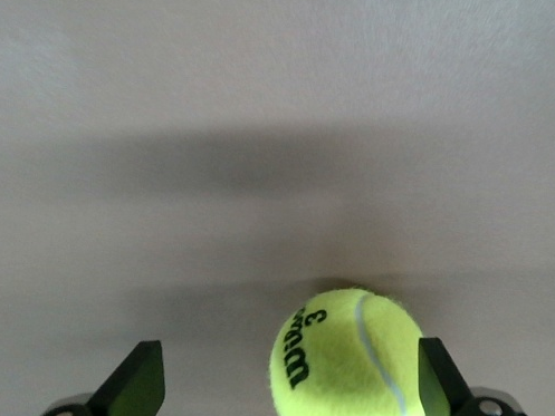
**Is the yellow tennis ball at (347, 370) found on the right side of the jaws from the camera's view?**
Yes

